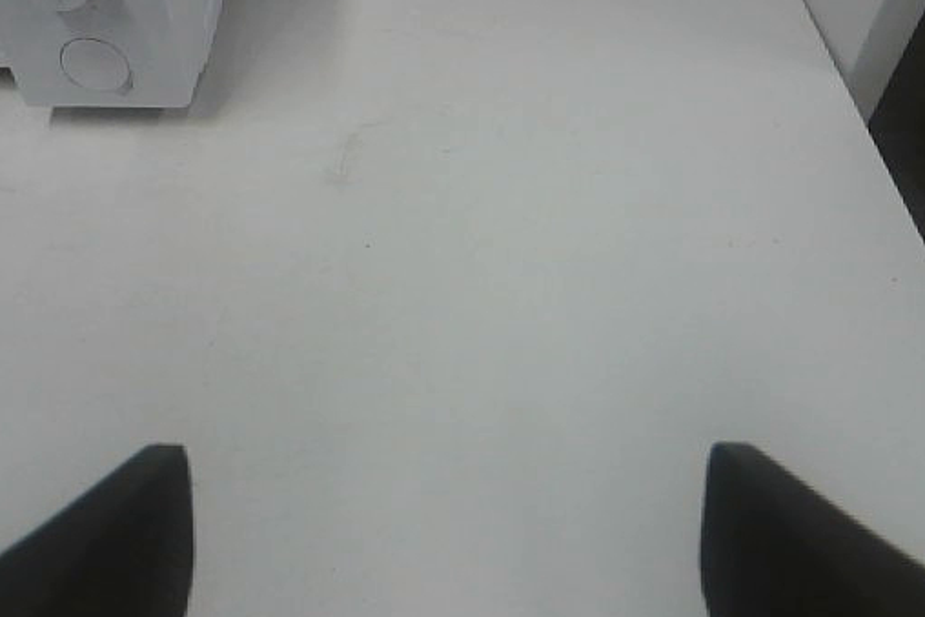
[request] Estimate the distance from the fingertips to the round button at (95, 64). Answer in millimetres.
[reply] 439 mm
